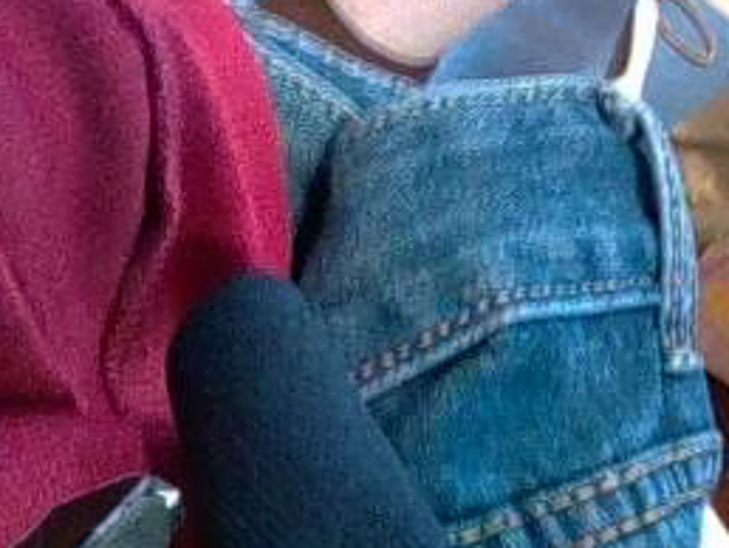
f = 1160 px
- Is point (597, 382) in excess of 5 in from the lens?
- Yes
- How far is point (269, 148) from me, looking through this camera? (in inches)
- Approximately 7.2 in.
- Please report how much more distance separates the camera from point (385, 340) than from point (196, 38). (in inches)
- Just about 1.0 in.
- Depth reading at point (354, 151)? (in inches)
- The depth is 8.2 in.
- How much farther from the viewer is point (493, 207) than point (32, 69)? (in inches)
- Looks like 2.7 in.
- Not the pixel distance, the real one: how far is point (32, 69) from point (493, 207)? (in inches)
- They're about 3.6 in apart.
- I'd like to know the distance between point (597, 382) and point (269, 148). (in inches)
- Just about 2.7 in.
